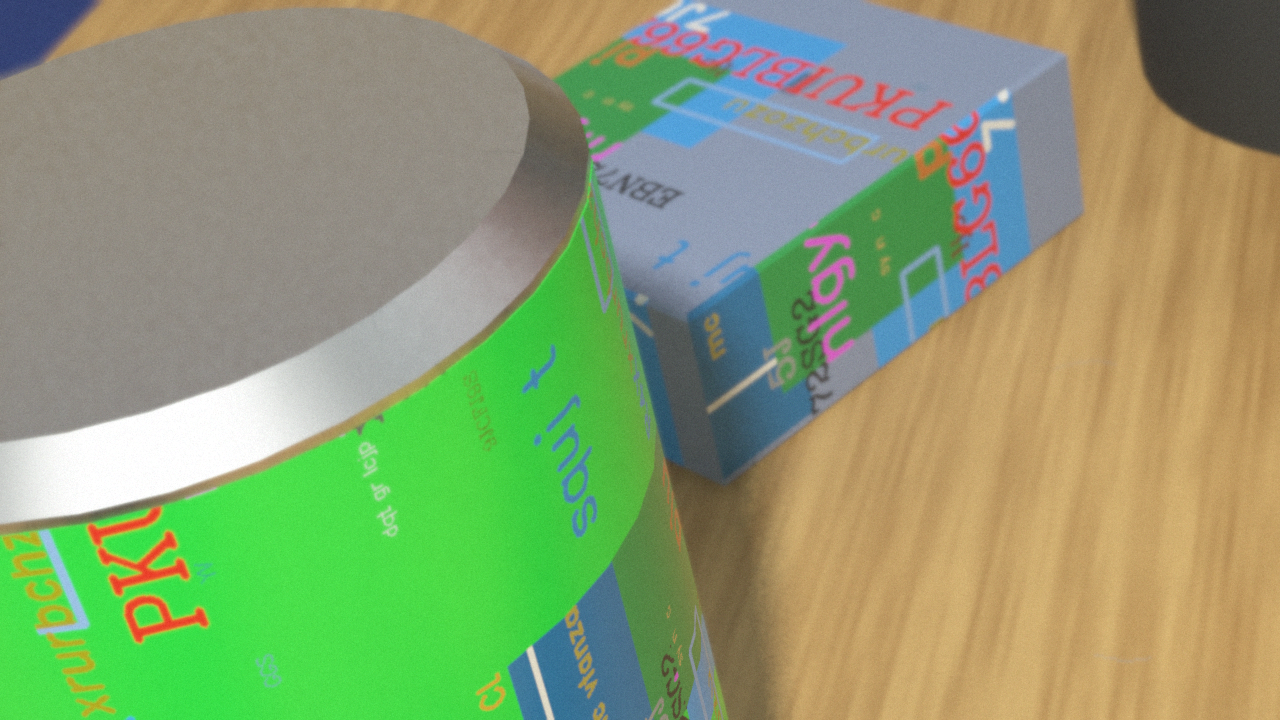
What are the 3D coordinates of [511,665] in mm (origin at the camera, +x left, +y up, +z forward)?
(10, -24, 181)

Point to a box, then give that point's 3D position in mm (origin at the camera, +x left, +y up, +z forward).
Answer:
(810, 198), at (-24, 23, 326)

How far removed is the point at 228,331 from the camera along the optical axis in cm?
16.8

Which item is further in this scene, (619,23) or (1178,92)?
(619,23)

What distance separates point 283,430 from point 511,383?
1.9cm

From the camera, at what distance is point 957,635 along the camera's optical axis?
29.0 centimetres

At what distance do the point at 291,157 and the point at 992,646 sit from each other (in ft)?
0.43

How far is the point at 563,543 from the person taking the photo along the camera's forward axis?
7.17 inches

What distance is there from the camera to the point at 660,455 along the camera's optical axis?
0.20m

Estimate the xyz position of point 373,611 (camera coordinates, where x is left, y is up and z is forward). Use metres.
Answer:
(0.020, -0.018, 0.171)

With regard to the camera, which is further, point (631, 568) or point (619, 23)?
point (619, 23)

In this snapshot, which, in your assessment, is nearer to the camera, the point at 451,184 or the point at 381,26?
the point at 451,184

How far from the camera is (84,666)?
0.551 ft

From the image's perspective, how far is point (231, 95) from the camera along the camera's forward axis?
20.1 centimetres

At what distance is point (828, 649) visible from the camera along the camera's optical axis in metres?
0.29

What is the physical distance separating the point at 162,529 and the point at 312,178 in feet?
0.12

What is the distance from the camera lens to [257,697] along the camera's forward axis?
0.17m

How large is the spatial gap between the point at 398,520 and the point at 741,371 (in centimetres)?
15.3
